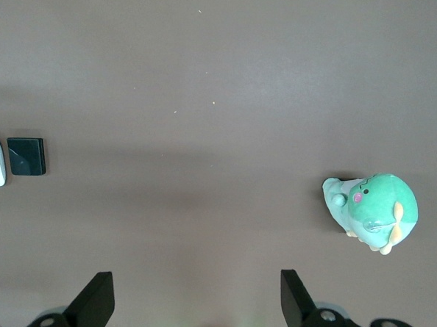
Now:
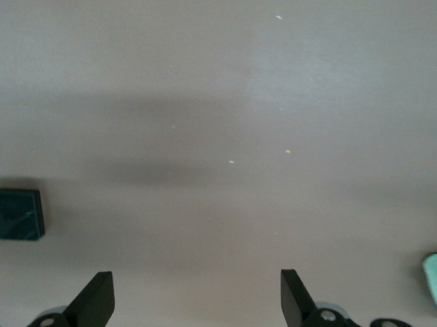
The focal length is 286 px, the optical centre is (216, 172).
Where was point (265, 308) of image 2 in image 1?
[209, 229]
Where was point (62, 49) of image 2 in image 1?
[60, 38]
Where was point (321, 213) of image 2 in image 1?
[241, 149]
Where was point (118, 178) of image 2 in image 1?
[97, 127]
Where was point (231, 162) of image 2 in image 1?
[175, 112]
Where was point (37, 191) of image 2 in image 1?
[41, 139]
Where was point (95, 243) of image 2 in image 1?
[81, 178]
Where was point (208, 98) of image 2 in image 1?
[156, 68]
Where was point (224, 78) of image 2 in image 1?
[166, 53]
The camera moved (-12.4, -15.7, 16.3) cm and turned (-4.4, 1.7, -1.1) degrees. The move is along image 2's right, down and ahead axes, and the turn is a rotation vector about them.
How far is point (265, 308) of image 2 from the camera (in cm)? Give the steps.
In image 1: (209, 229)
Lens distortion: small
Without the rotation = (209, 229) rotated by (4.4, -1.7, 1.1) degrees = (200, 206)
Parallax in y = 206 - 308 = -102 px
Pixels from centre = 206 - 172 = 34 px
Depth = (focal length × move down - pixels from centre × move ahead) / parallax = (286 × (-15.7) - 34 × 16.3) / (-102) = (-4490.2 - 554.2) / (-102) = -5044.4 / (-102) = 49.5 cm
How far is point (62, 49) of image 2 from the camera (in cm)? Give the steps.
In image 1: (60, 38)
Lens distortion: small
Without the rotation = (60, 38) rotated by (4.4, -1.7, 1.1) degrees = (45, 4)
Parallax in y = 4 - 49 = -45 px
Pixels from centre = 4 - 172 = -168 px
Depth = (focal length × move down - pixels from centre × move ahead) / parallax = (286 × (-15.7) - (-168) × 16.3) / (-45) = (-4490.2 - (-2738.4)) / (-45) = -1751.8 / (-45) = 38.9 cm
